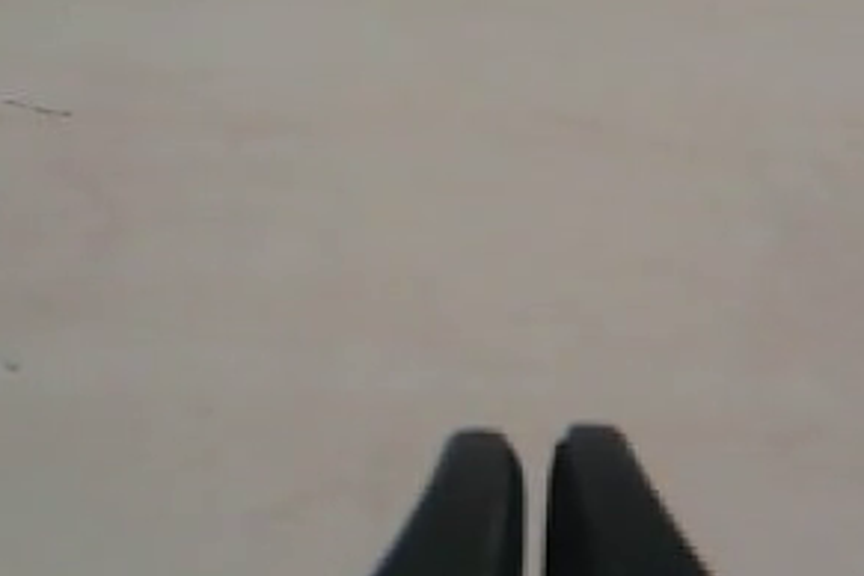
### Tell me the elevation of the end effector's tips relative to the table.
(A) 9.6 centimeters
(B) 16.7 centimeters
(B)

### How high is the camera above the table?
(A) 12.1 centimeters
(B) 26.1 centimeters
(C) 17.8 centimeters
(B)

